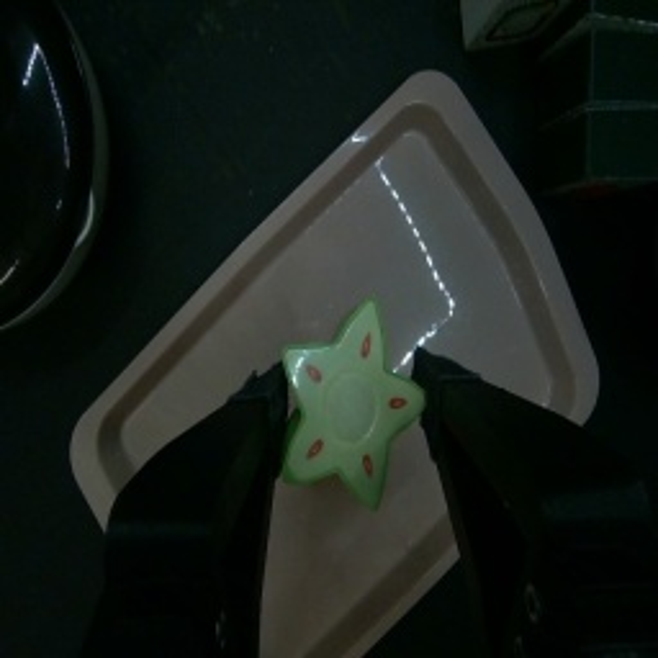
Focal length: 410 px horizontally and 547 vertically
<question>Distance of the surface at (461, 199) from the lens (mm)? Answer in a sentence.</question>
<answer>Looking through the camera, the surface at (461, 199) is about 182 mm away.</answer>
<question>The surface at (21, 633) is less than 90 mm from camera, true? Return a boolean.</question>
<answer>False</answer>
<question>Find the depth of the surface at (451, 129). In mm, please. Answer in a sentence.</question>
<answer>The depth of the surface at (451, 129) is 172 mm.</answer>
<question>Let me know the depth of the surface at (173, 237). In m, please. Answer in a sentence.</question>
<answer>Looking through the camera, the surface at (173, 237) is about 0.175 m away.</answer>
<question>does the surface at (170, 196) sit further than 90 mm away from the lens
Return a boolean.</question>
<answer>True</answer>
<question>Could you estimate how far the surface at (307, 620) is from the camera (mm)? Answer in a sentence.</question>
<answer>The surface at (307, 620) sits 184 mm from the camera.</answer>
